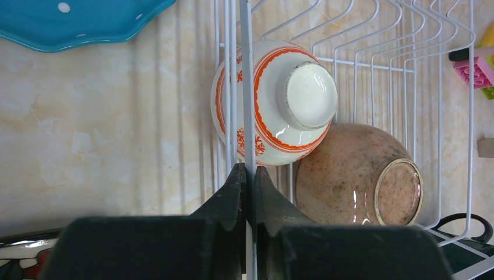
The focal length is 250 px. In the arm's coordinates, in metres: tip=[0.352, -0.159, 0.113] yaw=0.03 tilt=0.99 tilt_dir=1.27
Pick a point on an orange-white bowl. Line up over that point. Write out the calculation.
Orange-white bowl: pixel (280, 99)
Where the gripper would land: (205, 165)
Error right in the image ≈ 0.027 m
Error up in the image ≈ 0.048 m
Image right, in the arm's axes = (cos(yaw), sin(yaw)) = (cos(0.03), sin(0.03)) = (1.000, 0.030)
Image up, in the arm's axes = (-sin(yaw), cos(yaw)) = (-0.030, 1.000)
Move = error right * image right + error up * image up = 0.027 * (1.000, 0.030) + 0.048 * (-0.030, 1.000) = (0.026, 0.049) m
New position = tip + move = (0.352, -0.159) + (0.026, 0.049) = (0.378, -0.110) m
Distance to move = sqrt(0.026^2 + 0.049^2) = 0.055 m
Lined up to begin with (within 0.02 m)? 0.055 >= 0.02, so no
